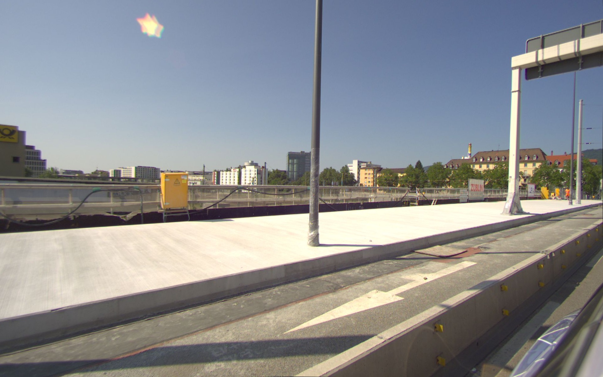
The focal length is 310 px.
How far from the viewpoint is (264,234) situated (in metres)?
7.67

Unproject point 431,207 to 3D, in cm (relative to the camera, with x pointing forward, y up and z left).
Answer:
(1711, -118, -739)

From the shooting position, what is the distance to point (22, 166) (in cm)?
6965

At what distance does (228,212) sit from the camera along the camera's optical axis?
11216 mm

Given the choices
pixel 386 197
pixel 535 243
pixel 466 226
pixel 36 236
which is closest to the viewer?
pixel 36 236

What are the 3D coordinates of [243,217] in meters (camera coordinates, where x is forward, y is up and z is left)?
(10.60, -1.06, 1.82)

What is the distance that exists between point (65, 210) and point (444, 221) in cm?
1171

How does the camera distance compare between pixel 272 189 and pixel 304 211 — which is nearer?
pixel 272 189

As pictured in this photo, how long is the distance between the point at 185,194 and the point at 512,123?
15613 millimetres

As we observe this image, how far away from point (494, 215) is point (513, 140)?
445 centimetres

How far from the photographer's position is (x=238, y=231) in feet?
26.3

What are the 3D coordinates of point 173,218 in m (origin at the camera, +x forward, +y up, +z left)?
(9.92, -1.02, 3.94)

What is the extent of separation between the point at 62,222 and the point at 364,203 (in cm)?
1264

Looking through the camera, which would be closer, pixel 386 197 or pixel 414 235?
pixel 414 235

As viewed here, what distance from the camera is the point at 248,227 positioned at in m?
8.60

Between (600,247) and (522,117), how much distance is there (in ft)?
33.6

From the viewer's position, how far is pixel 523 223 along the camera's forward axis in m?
13.6

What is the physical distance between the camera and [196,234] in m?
7.44

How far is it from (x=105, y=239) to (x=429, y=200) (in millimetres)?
19281

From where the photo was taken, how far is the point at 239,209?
11.5 meters

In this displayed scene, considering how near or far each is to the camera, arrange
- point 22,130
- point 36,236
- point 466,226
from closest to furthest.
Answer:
point 36,236, point 466,226, point 22,130

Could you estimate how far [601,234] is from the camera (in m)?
8.41

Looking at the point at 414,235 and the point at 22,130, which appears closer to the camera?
the point at 414,235
